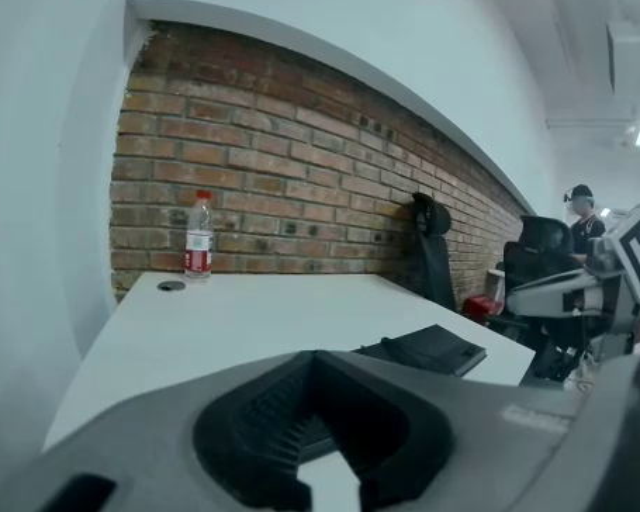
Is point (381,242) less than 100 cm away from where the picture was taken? yes
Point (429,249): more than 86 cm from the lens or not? no
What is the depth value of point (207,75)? That's 41.5 cm.
